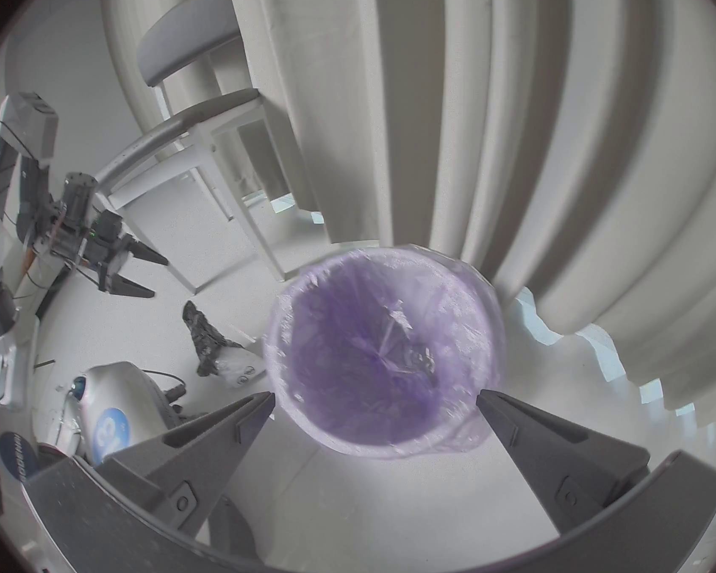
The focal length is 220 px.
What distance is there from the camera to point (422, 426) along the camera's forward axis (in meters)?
0.169

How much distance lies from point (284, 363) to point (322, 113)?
1.393 feet

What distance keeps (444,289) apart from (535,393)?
13.53 inches

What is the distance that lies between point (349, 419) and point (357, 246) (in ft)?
1.615

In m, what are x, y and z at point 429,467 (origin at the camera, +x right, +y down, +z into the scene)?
(0.119, 0.313, 0.301)

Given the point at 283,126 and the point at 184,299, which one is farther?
the point at 184,299

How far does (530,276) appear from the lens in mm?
273

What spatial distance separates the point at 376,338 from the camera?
1.151 feet

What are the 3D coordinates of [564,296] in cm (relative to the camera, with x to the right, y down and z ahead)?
(38.4, 1.9, 30.9)

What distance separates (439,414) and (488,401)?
11.1 cm

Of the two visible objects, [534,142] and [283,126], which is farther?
[283,126]

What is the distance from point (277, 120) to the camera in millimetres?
485

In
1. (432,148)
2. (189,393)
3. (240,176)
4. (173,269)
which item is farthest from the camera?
(240,176)

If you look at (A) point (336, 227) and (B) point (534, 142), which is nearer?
(B) point (534, 142)

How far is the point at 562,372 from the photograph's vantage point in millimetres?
338

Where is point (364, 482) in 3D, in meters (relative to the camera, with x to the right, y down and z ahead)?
(0.006, 0.338, 0.300)

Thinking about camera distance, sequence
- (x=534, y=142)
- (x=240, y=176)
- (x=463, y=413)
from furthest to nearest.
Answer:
(x=240, y=176) > (x=534, y=142) > (x=463, y=413)

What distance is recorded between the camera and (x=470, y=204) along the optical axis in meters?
0.271

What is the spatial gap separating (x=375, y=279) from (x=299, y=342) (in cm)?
12.7

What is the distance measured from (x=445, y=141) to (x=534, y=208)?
0.146 metres

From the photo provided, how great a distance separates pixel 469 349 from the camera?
0.201 m

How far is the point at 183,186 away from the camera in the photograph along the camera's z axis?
1297mm

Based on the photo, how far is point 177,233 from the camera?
2.923 feet
